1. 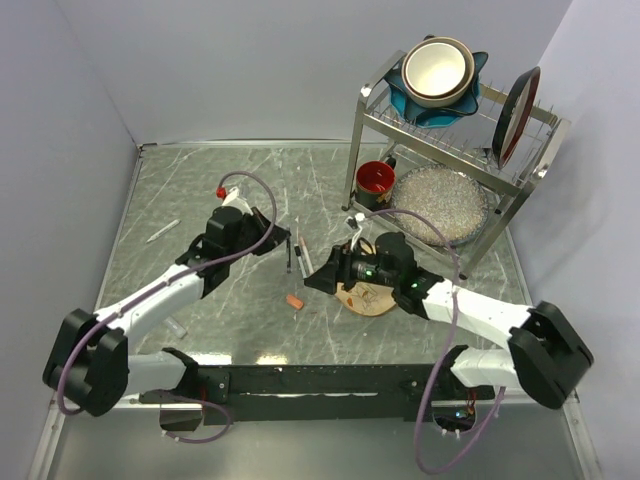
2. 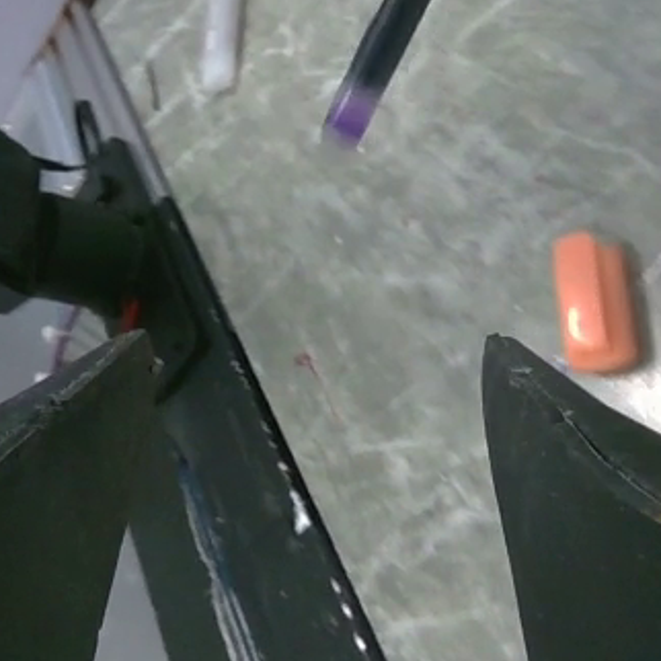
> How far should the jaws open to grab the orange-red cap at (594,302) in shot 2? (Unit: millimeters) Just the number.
24
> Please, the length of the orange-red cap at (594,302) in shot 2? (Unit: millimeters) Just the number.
46
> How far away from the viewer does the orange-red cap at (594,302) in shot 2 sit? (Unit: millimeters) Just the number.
262
